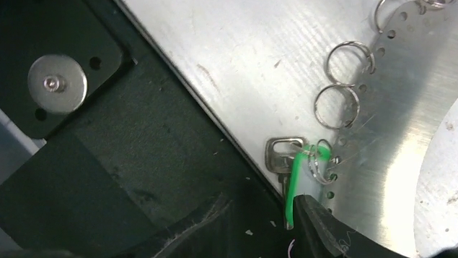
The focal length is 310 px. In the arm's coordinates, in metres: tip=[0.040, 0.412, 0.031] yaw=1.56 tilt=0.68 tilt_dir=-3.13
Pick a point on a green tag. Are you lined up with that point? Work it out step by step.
Green tag: pixel (298, 185)
Spot straight below the gripper: (262, 183)
Offset right in the picture ≈ 0.020 m
Offset up in the picture ≈ -0.001 m
Picture right, in the arm's axes = (cos(yaw), sin(yaw)) = (cos(1.56), sin(1.56)) = (0.011, 1.000)
Picture up, in the arm's axes = (-sin(yaw), cos(yaw)) = (-1.000, 0.011)
Move = offset right × picture right + offset up × picture up = 0.020 × (0.011, 1.000) + (-0.001) × (-1.000, 0.011) = (0.001, 0.020) m
Target = tip + move = (0.040, 0.412) + (0.001, 0.020) = (0.041, 0.432) m
Length of the move = √(0.001² + 0.020²) = 0.02002 m
Lined up (within 0.02 m)? 0.02002 ≥ 0.02, so no
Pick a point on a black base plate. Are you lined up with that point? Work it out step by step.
Black base plate: pixel (144, 138)
Spot straight below the gripper: (262, 183)
Offset right in the picture ≈ -0.063 m
Offset up in the picture ≈ 0.025 m
Picture right, in the arm's axes = (cos(yaw), sin(yaw)) = (cos(1.56), sin(1.56)) = (0.011, 1.000)
Picture up, in the arm's axes = (-sin(yaw), cos(yaw)) = (-1.000, 0.011)
Move = offset right × picture right + offset up × picture up = -0.063 × (0.011, 1.000) + 0.025 × (-1.000, 0.011) = (-0.026, -0.063) m
Target = tip + move = (0.040, 0.412) + (-0.026, -0.063) = (0.014, 0.349) m
Length of the move = √((-0.026)² + (-0.063)²) = 0.068 m
Lined up (within 0.02 m)? 0.068 ≥ 0.02, so no
